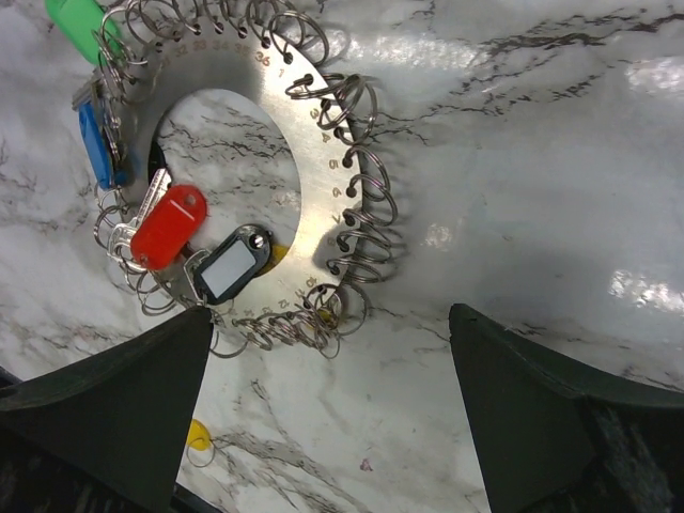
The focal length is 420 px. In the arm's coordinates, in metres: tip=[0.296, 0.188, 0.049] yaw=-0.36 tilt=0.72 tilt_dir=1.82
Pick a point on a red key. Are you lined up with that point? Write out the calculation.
Red key: at (179, 213)
Spot straight below the gripper: (366, 283)
Offset right in the picture ≈ -0.094 m
Offset up in the picture ≈ 0.025 m
Picture right, in the arm's axes = (cos(yaw), sin(yaw)) = (cos(-0.36), sin(-0.36)) = (0.936, -0.352)
Picture up, in the arm's axes = (-sin(yaw), cos(yaw)) = (0.352, 0.936)
Move = offset right × picture right + offset up × picture up = -0.094 × (0.936, -0.352) + 0.025 × (0.352, 0.936) = (-0.079, 0.056) m
Goal = tip + move = (0.296, 0.188) + (-0.079, 0.056) = (0.217, 0.244) m
Distance to move = √((-0.079)² + 0.056²) = 0.097 m
Lined up (within 0.02 m)? 0.097 ≥ 0.02, so no
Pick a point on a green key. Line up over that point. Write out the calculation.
Green key: at (77, 18)
Spot straight below the gripper: (366, 283)
Offset right in the picture ≈ -0.140 m
Offset up in the picture ≈ 0.114 m
Picture right, in the arm's axes = (cos(yaw), sin(yaw)) = (cos(-0.36), sin(-0.36)) = (0.936, -0.352)
Picture up, in the arm's axes = (-sin(yaw), cos(yaw)) = (0.352, 0.936)
Move = offset right × picture right + offset up × picture up = -0.140 × (0.936, -0.352) + 0.114 × (0.352, 0.936) = (-0.091, 0.156) m
Goal = tip + move = (0.296, 0.188) + (-0.091, 0.156) = (0.205, 0.344) m
Distance to move = √((-0.091)² + 0.156²) = 0.181 m
Lined up to begin with (within 0.02 m)? 0.181 ≥ 0.02, so no
